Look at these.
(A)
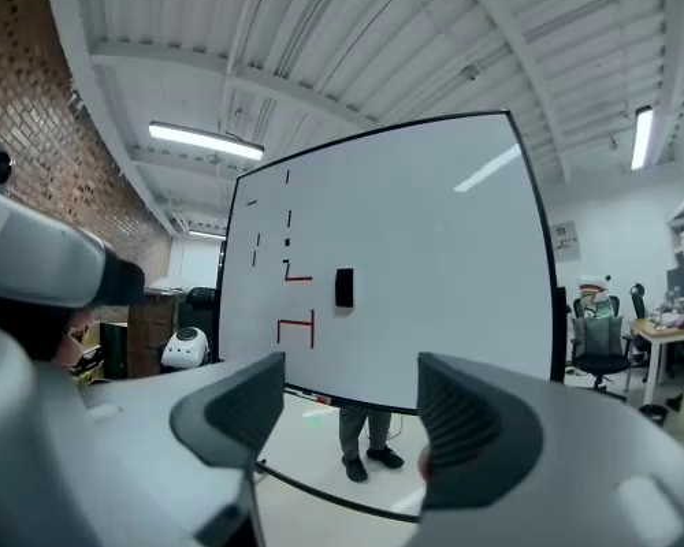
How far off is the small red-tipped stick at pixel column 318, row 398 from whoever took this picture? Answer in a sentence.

From where the picture was taken, the small red-tipped stick at pixel column 318, row 398 is about 59.9 cm away.

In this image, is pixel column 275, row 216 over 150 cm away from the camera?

No.

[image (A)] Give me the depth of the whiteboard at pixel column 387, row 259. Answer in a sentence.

From the lens, the whiteboard at pixel column 387, row 259 is about 57.1 cm away.

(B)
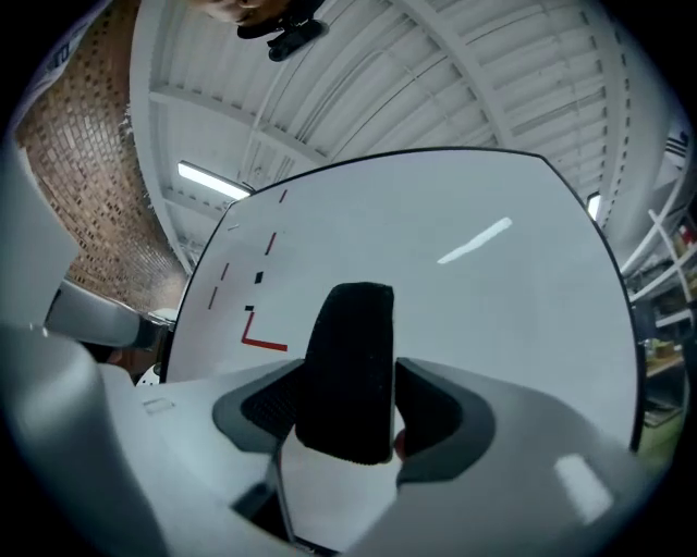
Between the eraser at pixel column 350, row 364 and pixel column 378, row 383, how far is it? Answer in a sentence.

The 3D distance between pixel column 378, row 383 and the eraser at pixel column 350, row 364 comes to 2.0 cm.

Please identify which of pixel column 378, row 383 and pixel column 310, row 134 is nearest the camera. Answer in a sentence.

Comparing how far pixel column 378, row 383 and pixel column 310, row 134 are from the camera, the nearer is pixel column 378, row 383.

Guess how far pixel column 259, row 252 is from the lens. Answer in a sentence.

The camera is separated from pixel column 259, row 252 by 37.3 cm.

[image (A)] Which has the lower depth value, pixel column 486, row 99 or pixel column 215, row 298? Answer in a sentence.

Of pixel column 486, row 99 and pixel column 215, row 298, the one in front from the camera's view is pixel column 215, row 298.

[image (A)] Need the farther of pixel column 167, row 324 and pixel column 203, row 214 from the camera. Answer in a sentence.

Out of pixel column 167, row 324 and pixel column 203, row 214, the one further from the camera is pixel column 203, row 214.

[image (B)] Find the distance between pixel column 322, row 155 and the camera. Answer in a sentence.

Relative to the camera, pixel column 322, row 155 sits at a depth of 148.0 cm.

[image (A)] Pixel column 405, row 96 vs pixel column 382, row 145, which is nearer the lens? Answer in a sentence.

Out of pixel column 405, row 96 and pixel column 382, row 145, closest to the camera is pixel column 382, row 145.

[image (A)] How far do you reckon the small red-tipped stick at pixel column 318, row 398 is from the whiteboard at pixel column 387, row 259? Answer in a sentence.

Going straight from the small red-tipped stick at pixel column 318, row 398 to the whiteboard at pixel column 387, row 259 covers 47.7 cm.

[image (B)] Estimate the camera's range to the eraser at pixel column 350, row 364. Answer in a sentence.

The eraser at pixel column 350, row 364 is at a depth of 9.4 cm.

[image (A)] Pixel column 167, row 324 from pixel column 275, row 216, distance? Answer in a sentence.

The distance of pixel column 167, row 324 from pixel column 275, row 216 is about 186.7 cm.

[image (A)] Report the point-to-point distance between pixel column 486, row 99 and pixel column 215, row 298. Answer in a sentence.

Measured in 3D, the distance from pixel column 486, row 99 to pixel column 215, row 298 is 271.7 cm.

